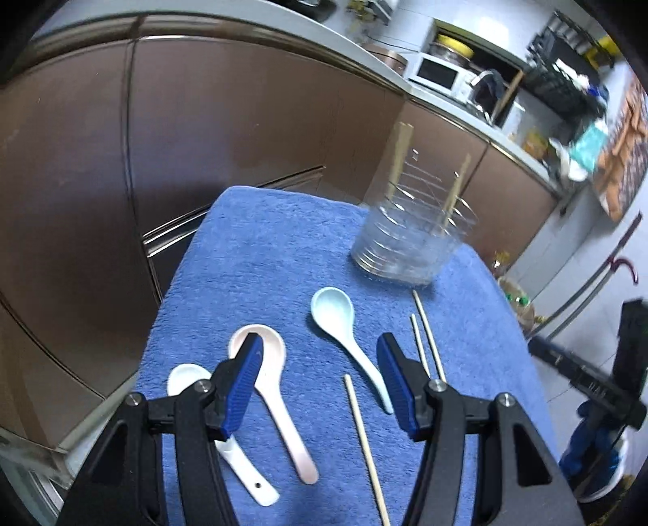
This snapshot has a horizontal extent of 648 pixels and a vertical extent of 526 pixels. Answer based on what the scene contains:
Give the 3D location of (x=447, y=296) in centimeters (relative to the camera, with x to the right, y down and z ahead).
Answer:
(21.0, 3.9, 37.5)

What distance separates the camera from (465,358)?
0.958ft

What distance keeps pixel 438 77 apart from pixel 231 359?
183.5 cm

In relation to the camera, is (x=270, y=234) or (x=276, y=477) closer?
(x=276, y=477)

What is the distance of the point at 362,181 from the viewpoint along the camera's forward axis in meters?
1.137

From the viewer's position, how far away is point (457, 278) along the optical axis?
422mm

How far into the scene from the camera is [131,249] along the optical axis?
0.307m

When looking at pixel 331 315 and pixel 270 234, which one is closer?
pixel 331 315

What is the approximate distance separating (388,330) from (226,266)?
213 mm

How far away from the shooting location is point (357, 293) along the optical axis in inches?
12.54

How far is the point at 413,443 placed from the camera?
19.5cm

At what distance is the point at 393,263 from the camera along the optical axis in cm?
32.6

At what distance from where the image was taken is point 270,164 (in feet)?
1.650

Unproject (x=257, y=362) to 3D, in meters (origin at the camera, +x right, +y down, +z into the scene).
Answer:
(-0.030, 0.042, 0.109)

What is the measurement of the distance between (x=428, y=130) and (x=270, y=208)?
99.8 cm

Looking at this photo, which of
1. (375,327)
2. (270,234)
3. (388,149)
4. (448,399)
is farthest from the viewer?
(388,149)

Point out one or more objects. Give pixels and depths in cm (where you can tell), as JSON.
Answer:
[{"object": "white spoon", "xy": [239, 457], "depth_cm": 14.2}, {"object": "pale blue spoon", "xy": [338, 323], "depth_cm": 26.3}, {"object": "wire rack", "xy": [409, 247]}, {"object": "blue towel", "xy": [259, 259], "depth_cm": 31.0}, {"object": "pink spoon", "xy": [271, 382], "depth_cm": 19.9}]

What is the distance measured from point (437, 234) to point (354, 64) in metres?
0.525
